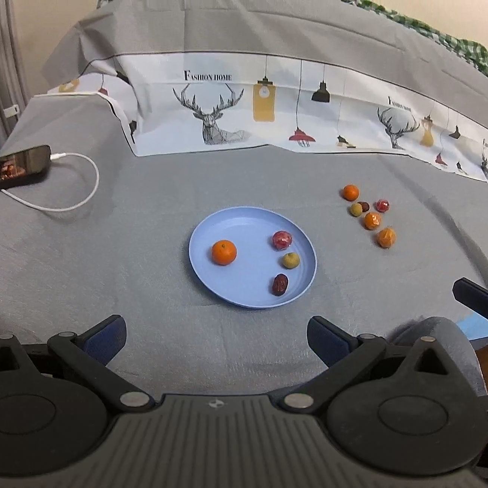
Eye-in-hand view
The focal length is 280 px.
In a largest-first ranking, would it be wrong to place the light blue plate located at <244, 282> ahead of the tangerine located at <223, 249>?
no
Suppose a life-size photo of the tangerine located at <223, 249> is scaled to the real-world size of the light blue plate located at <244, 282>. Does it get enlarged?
yes
